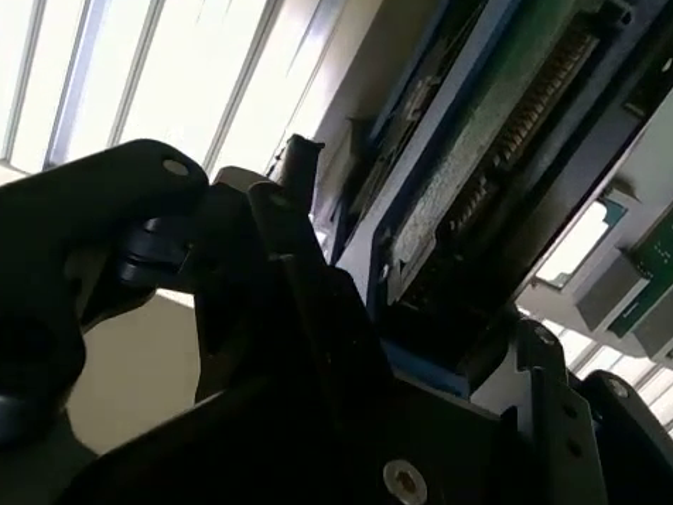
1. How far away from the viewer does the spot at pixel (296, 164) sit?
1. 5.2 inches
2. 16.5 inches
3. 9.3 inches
1. 5.2 inches
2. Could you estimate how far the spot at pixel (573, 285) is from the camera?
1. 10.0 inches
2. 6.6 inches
1. 10.0 inches
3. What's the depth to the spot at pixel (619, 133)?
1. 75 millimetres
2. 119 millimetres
1. 75 millimetres
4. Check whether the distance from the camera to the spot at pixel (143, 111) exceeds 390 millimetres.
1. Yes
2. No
2. No
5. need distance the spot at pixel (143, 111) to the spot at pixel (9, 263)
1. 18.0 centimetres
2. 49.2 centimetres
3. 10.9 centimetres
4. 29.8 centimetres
1. 18.0 centimetres
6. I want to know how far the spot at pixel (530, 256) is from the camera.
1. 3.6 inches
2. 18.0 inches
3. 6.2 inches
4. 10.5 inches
1. 3.6 inches
